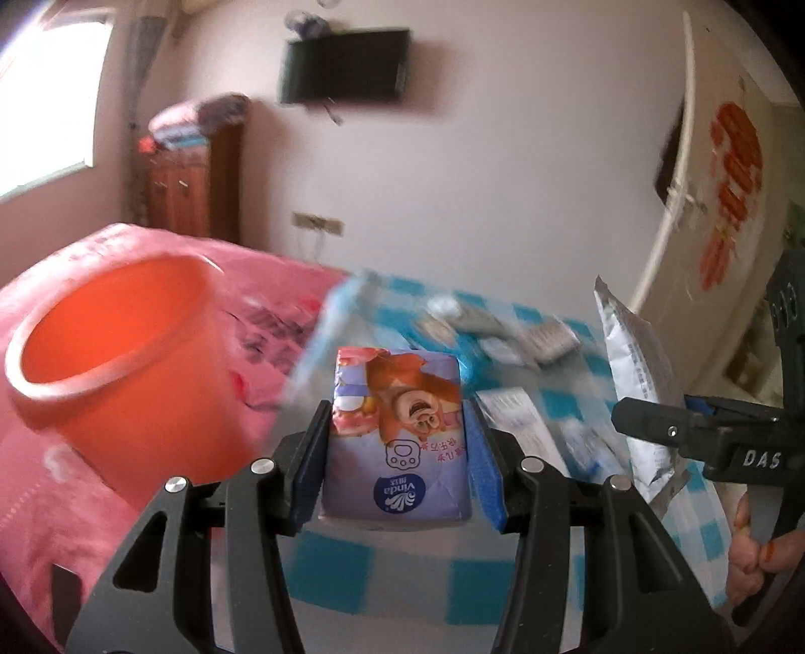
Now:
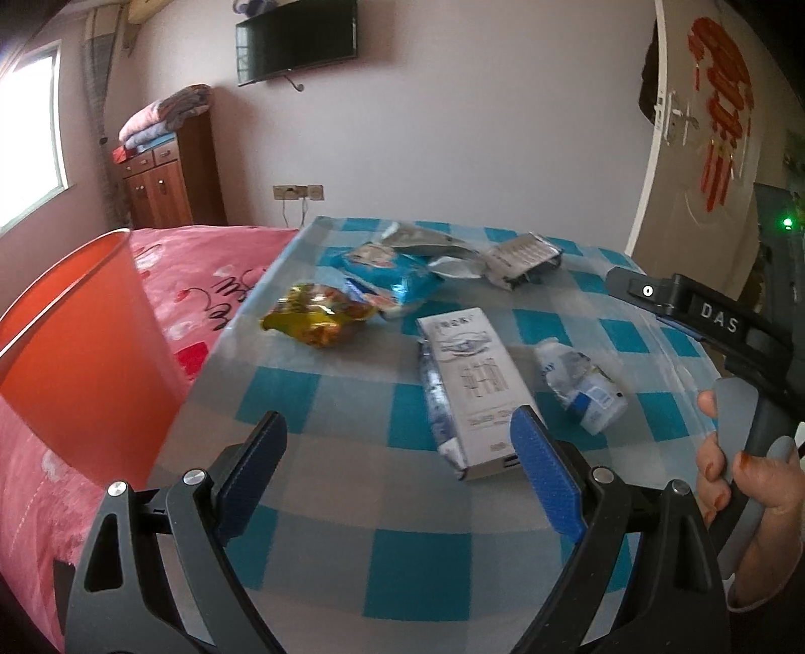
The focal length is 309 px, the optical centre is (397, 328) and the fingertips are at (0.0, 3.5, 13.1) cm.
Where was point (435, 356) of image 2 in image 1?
[494, 428]
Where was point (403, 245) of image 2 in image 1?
[460, 323]
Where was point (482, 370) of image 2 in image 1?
[531, 444]
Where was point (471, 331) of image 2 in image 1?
[520, 410]
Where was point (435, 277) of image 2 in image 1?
[485, 357]
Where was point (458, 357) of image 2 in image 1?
[512, 431]
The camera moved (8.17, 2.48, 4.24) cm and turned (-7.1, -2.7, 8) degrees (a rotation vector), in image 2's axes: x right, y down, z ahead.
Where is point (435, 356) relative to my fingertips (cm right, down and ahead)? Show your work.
Same point in image 1: (494, 428)
Lens distortion: too large to triangulate
Depth by eye ≈ 21.1 cm
Right of the camera = (x - centre x) · depth / focal length = (435 - 397) · 21.1 / 309 = 2.6 cm
Down from the camera = (y - centre y) · depth / focal length = (356 - 328) · 21.1 / 309 = 1.9 cm
Offset = (right, down, depth) - fingertips = (2.6, 1.9, 21.1) - (0.0, 3.5, 13.1) = (2.6, -1.6, 8.0) cm
Is that point where the fingertips would close? no
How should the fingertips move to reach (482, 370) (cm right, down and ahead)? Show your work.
Same point in image 1: (531, 444)
Lens distortion: too large to triangulate
Depth by eye ≈ 19.8 cm
Right of the camera ≈ 5.6 cm
Down from the camera ≈ 2.8 cm
Offset = (right, down, depth) - fingertips = (5.6, 2.8, 19.8) - (0.0, 3.5, 13.1) = (5.6, -0.7, 6.7) cm
Is that point where the fingertips would close? no
